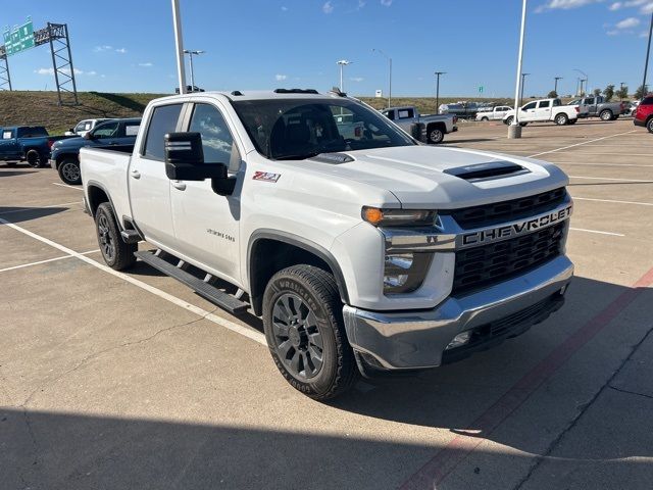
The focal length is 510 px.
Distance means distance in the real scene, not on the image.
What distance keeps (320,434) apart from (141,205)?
309cm

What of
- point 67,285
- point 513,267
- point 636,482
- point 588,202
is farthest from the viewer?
point 588,202

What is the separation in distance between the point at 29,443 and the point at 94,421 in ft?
1.17

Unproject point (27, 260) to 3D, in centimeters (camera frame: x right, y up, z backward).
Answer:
(-411, -22, -701)

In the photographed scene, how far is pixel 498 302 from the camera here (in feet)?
9.22

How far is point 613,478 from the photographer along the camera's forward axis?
2.53 m

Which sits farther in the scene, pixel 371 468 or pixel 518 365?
pixel 518 365

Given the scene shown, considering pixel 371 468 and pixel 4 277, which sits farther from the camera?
pixel 4 277

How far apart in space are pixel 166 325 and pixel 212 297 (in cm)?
100

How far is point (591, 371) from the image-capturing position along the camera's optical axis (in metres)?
3.57

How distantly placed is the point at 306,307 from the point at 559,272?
1.64 meters

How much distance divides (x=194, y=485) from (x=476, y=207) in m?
2.07

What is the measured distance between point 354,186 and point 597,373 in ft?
7.37

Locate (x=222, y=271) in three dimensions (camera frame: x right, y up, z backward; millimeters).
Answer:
(-814, -204, -4016)

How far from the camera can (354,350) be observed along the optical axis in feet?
9.25

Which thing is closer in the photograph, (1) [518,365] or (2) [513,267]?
(2) [513,267]

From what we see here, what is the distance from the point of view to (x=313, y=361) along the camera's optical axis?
3.20 meters

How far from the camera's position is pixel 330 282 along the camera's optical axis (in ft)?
9.71

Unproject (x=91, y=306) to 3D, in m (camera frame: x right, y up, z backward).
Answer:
(-2.36, -0.62, -5.13)

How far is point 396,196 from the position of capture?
2.62 m

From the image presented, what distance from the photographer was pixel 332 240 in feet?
9.16

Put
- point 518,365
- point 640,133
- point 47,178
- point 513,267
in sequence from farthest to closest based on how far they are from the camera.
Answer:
point 640,133
point 47,178
point 518,365
point 513,267

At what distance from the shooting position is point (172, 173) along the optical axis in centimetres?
330
